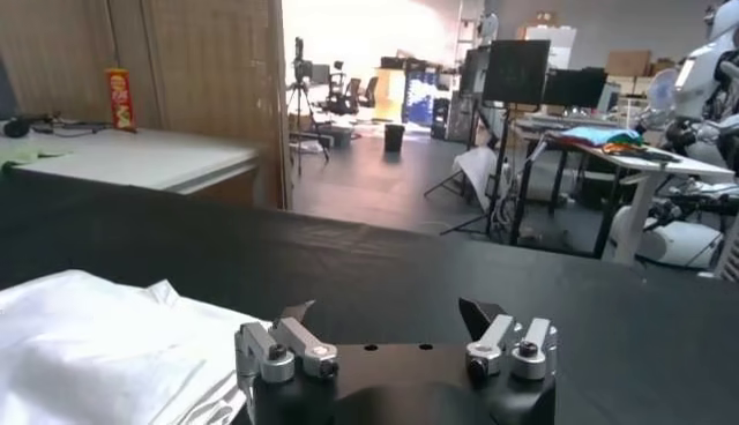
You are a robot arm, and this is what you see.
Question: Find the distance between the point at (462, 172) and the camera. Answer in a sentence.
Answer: The point at (462, 172) has a depth from the camera of 3.635 m.

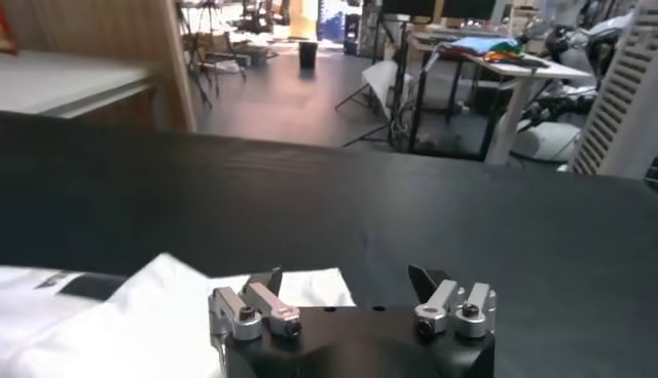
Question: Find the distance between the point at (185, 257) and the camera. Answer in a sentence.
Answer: The point at (185, 257) has a depth from the camera of 0.340 m.

